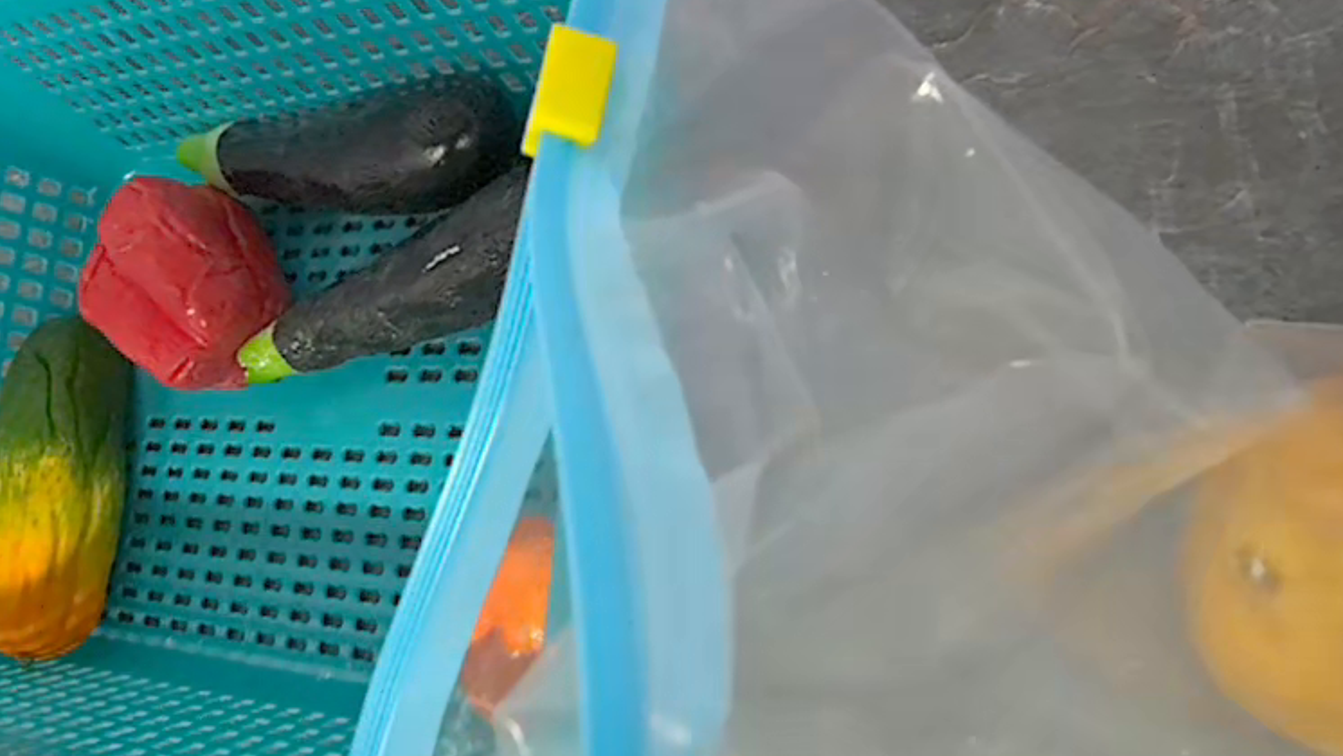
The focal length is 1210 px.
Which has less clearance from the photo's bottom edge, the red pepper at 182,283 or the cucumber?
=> the cucumber
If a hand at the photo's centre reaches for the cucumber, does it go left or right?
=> left
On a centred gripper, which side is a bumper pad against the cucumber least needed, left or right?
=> right
